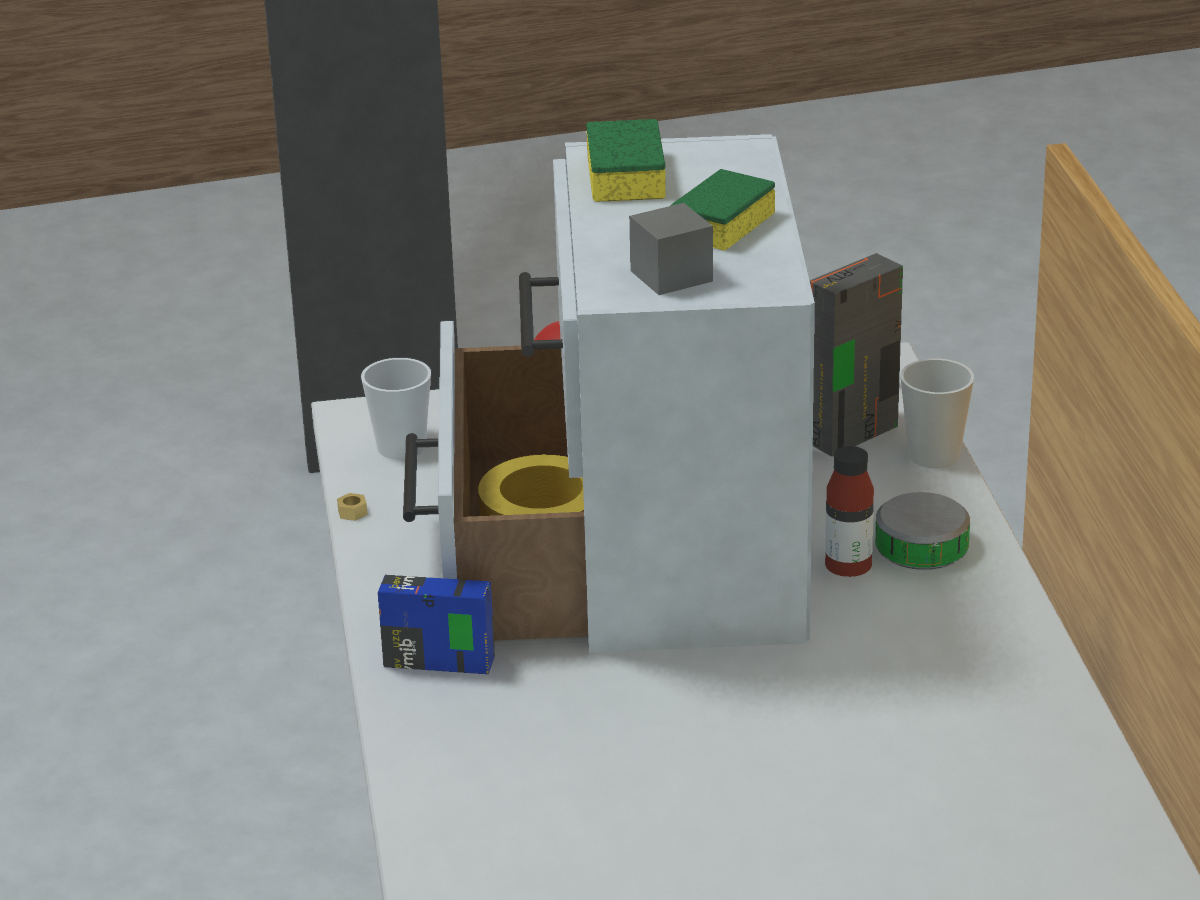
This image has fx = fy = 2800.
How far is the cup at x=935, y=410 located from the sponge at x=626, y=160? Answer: 1.4 feet
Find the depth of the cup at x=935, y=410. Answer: 8.6 feet
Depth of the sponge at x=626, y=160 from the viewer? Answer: 8.0 feet
